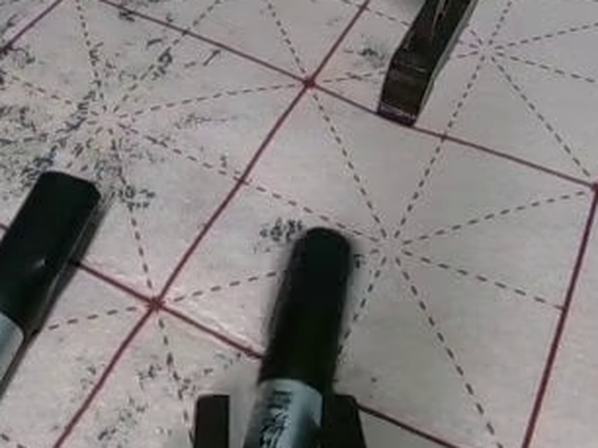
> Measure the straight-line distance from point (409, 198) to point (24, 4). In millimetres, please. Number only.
161
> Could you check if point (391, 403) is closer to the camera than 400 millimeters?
yes
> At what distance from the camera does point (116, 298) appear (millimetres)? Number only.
208
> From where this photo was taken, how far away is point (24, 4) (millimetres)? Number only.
278
